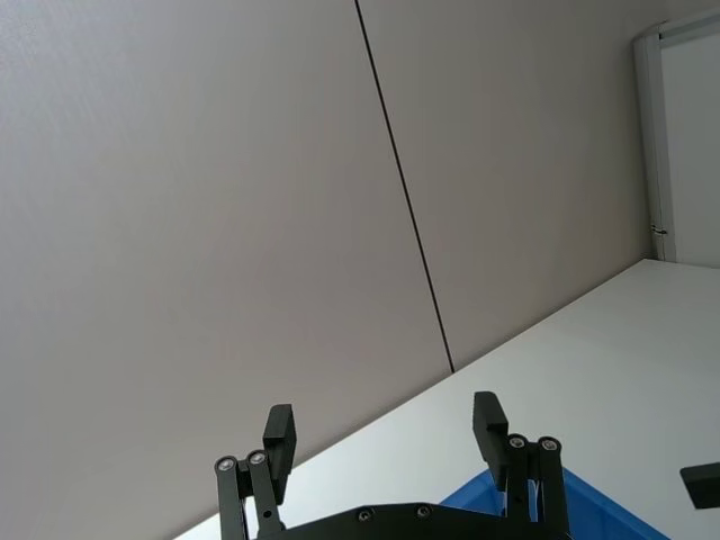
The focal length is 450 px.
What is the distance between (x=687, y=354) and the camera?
0.51 metres

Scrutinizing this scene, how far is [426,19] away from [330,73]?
0.460 ft

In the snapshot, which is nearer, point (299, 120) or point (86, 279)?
point (86, 279)

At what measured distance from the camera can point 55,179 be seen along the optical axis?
385 mm

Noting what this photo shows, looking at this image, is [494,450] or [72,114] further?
[72,114]

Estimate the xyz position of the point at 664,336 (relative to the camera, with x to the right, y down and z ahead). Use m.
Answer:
(0.379, 0.092, 0.550)

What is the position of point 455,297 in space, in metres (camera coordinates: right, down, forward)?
(0.126, 0.046, 0.602)

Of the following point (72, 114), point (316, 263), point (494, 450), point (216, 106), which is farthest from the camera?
point (316, 263)

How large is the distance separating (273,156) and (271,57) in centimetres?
9.9

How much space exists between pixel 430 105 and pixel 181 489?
0.52 metres

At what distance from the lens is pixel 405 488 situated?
44.0cm

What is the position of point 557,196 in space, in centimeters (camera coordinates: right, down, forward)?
(28.7, -9.9, 64.9)

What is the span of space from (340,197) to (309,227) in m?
0.05

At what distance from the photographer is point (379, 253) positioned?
1.772 ft

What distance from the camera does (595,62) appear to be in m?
0.63

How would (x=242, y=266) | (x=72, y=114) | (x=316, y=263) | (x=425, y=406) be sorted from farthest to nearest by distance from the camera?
1. (x=425, y=406)
2. (x=316, y=263)
3. (x=242, y=266)
4. (x=72, y=114)

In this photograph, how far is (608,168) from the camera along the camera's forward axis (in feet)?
2.24

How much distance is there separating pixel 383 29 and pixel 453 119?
0.14m

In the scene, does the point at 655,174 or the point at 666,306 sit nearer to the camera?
the point at 666,306

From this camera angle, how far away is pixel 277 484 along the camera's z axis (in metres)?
0.15

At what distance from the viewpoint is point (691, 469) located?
0.21 metres

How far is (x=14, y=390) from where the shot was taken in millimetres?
394

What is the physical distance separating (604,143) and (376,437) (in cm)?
54.5
